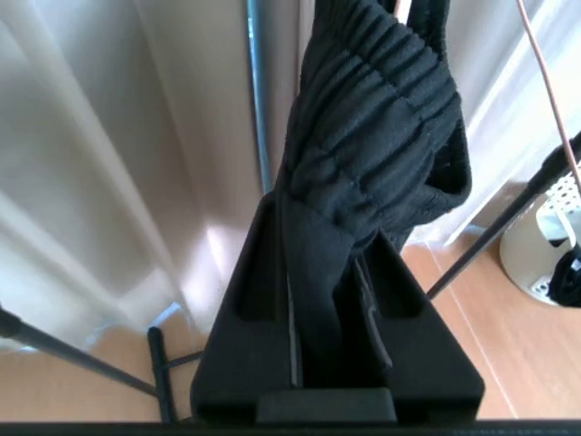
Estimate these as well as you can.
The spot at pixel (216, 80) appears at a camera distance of 51.3cm.
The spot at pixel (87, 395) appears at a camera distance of 112.9cm.
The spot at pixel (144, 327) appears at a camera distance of 120.9cm.
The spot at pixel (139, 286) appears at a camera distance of 100.3cm.
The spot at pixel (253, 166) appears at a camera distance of 66.0cm.
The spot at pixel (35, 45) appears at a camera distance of 41.6cm.
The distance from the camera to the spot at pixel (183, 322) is 123.5cm.
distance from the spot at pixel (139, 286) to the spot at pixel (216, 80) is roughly 66.9cm
